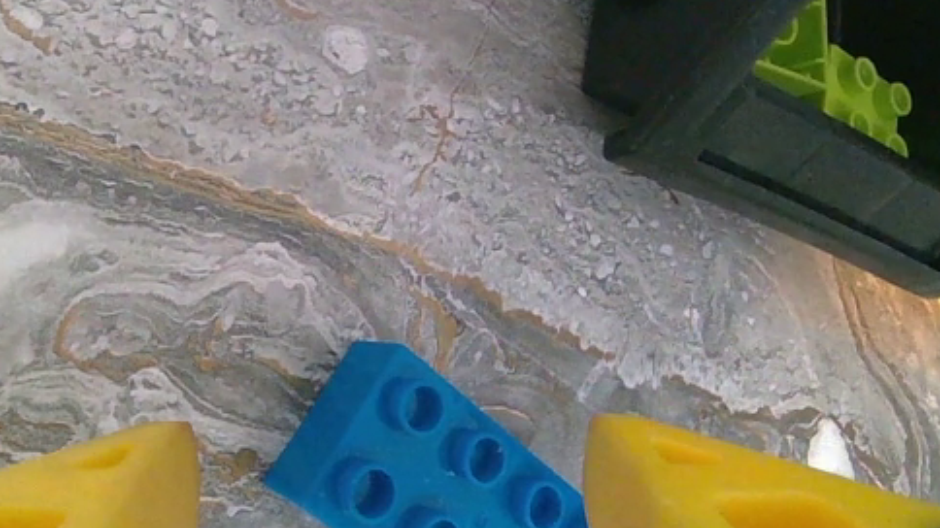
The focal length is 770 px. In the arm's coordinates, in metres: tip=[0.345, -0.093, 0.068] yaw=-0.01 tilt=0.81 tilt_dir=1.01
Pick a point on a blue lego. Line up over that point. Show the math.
Blue lego: pixel (469, 495)
Spot straight below the gripper: (245, 422)
Gap right in the picture ≈ 0.034 m
Gap up in the picture ≈ -0.013 m
Picture right, in the arm's axes = (cos(yaw), sin(yaw)) = (cos(-0.01), sin(-0.01)) = (1.000, -0.010)
Picture up, in the arm's axes = (-sin(yaw), cos(yaw)) = (0.010, 1.000)
Move = gap right × picture right + gap up × picture up = 0.034 × (1.000, -0.010) + (-0.013) × (0.010, 1.000) = (0.034, -0.013) m
New position = tip + move = (0.345, -0.093) + (0.034, -0.013) = (0.379, -0.106) m
Length of the move = √(0.034² + (-0.013)²) = 0.036 m
Lined up before moving (within 0.02 m)? 0.036 ≥ 0.02, so no
